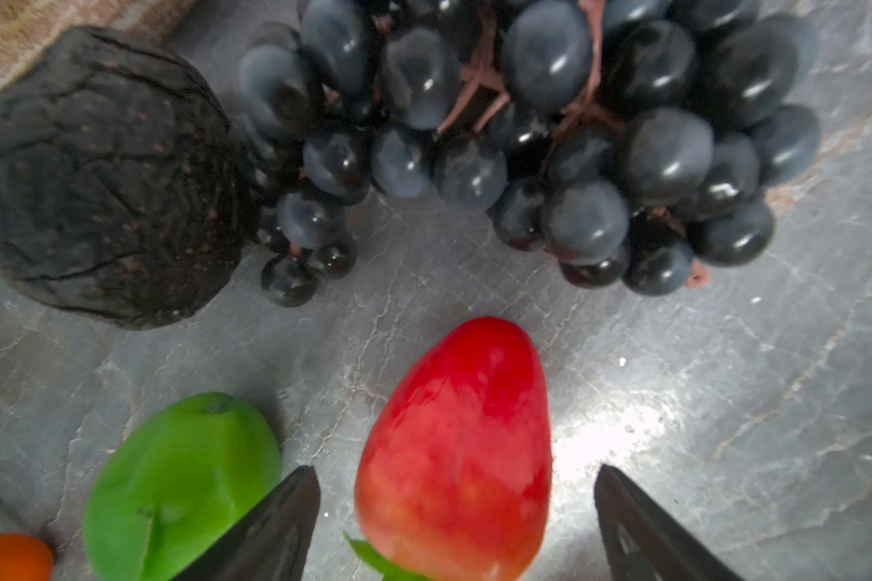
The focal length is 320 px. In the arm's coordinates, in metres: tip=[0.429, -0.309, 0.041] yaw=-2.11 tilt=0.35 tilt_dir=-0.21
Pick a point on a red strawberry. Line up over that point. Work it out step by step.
Red strawberry: pixel (453, 482)
Spot straight below the gripper: (455, 483)
Gap right in the image ≈ 0.001 m
Gap up in the image ≈ 0.008 m
Image right, in the arm's axes = (cos(yaw), sin(yaw)) = (cos(-2.11), sin(-2.11)) = (-0.513, -0.858)
Image up, in the arm's axes = (-sin(yaw), cos(yaw)) = (0.858, -0.513)
Move = gap right × image right + gap up × image up = 0.001 × (-0.513, -0.858) + 0.008 × (0.858, -0.513) = (0.006, -0.005) m
Target = tip + move = (0.429, -0.309) + (0.006, -0.005) = (0.435, -0.314) m
Distance to move = √(0.006² + (-0.005)²) = 0.008 m
Lined up before the move (within 0.02 m)? 0.008 < 0.02, so yes
